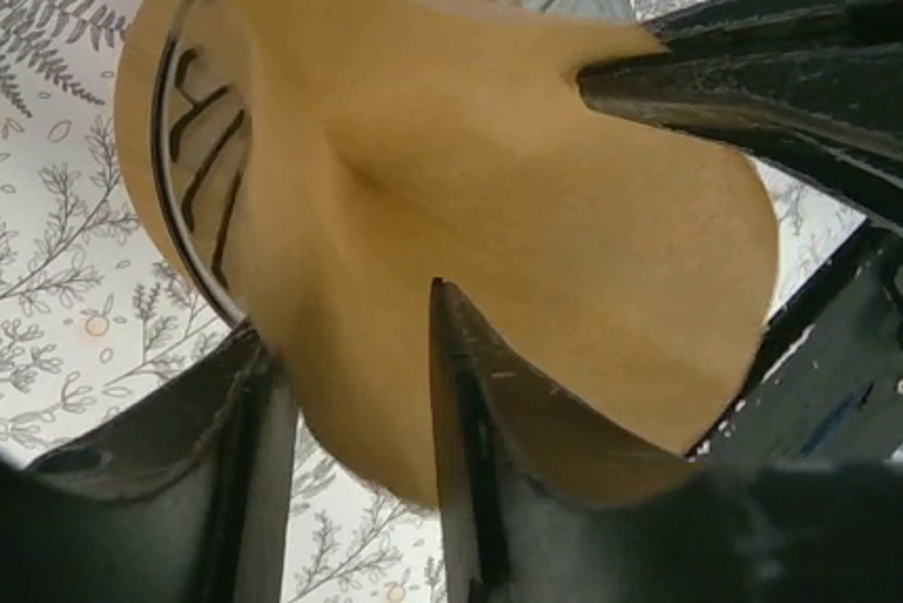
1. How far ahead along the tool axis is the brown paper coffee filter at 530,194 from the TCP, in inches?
1.1 in.
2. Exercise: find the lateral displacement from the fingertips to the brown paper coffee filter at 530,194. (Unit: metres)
0.034 m right.
